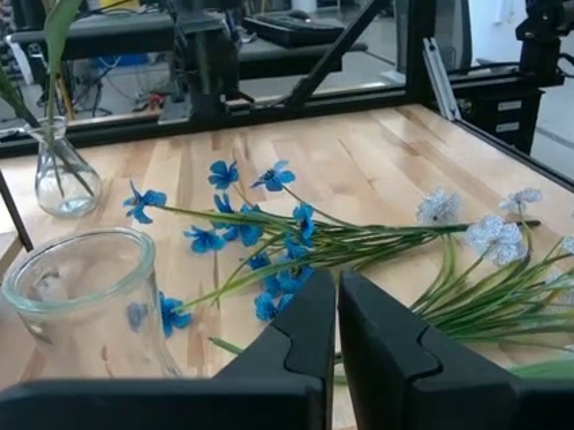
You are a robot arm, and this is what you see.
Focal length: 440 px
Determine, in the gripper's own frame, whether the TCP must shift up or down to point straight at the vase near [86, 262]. Go down.
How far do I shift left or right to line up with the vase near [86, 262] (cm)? From here, 9.2 cm left.
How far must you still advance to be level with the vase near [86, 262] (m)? Approx. 0.057 m.
